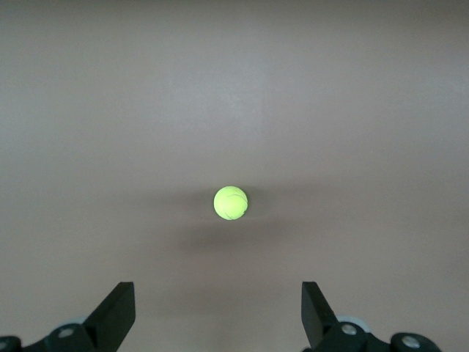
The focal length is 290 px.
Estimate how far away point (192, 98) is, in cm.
55.5
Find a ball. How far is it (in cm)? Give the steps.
Position in the image: (229, 204)
Endpoints: (213, 203), (248, 203)
Size in the image = 248 − 213 = 35 px
True size ≈ 6.6 cm
Depth = focal length × true size ÷ size in the image = 290 × 6.6 ÷ 35 = 54.7 cm
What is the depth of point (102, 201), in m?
0.582
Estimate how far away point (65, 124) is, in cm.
55.8
